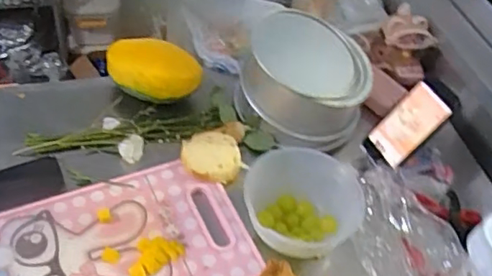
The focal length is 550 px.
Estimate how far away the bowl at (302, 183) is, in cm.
75.3
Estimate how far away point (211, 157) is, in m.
0.840
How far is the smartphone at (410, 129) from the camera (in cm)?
82.5
